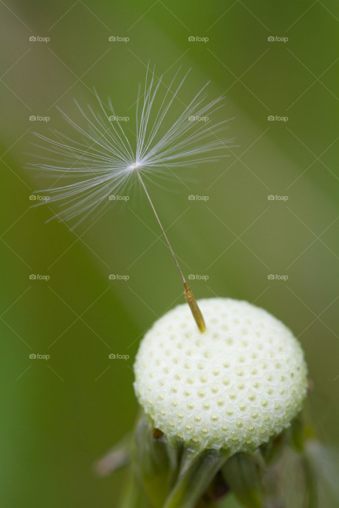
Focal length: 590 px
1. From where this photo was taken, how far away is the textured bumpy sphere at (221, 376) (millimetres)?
37 mm
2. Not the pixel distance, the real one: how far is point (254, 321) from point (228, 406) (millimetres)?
7 mm
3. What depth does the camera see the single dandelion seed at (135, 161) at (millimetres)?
44 mm
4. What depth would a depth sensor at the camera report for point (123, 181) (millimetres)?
44 mm
